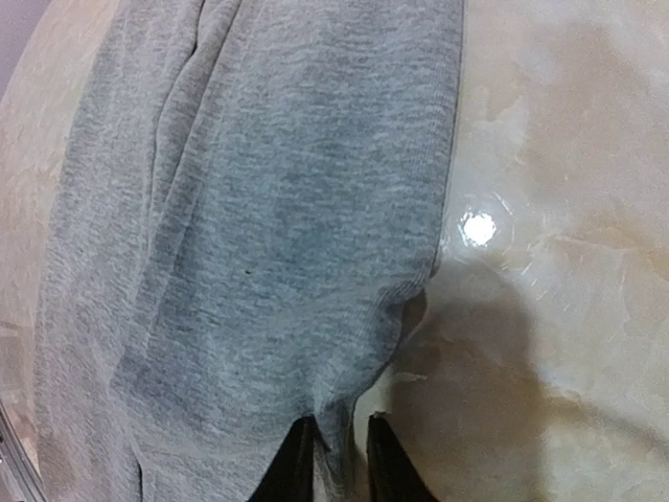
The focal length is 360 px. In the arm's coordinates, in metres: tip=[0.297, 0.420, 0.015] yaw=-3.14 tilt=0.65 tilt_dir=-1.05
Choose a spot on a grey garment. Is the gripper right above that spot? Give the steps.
Grey garment: at (247, 213)
Where the gripper would land: (342, 431)
Gap right in the picture ≈ -0.032 m
Gap up in the picture ≈ 0.067 m
Picture right, in the arm's axes = (cos(yaw), sin(yaw)) = (cos(-3.14), sin(-3.14)) = (-1.000, -0.002)
Picture up, in the arm's axes = (-sin(yaw), cos(yaw)) = (0.002, -1.000)
Move = gap right * picture right + gap up * picture up = -0.032 * (-1.000, -0.002) + 0.067 * (0.002, -1.000) = (0.032, -0.067) m
New position = tip + move = (0.297, 0.420) + (0.032, -0.067) = (0.329, 0.353) m
Length of the move = sqrt(0.032^2 + (-0.067)^2) = 0.074 m
Lined up (within 0.02 m)? 0.074 >= 0.02, so no
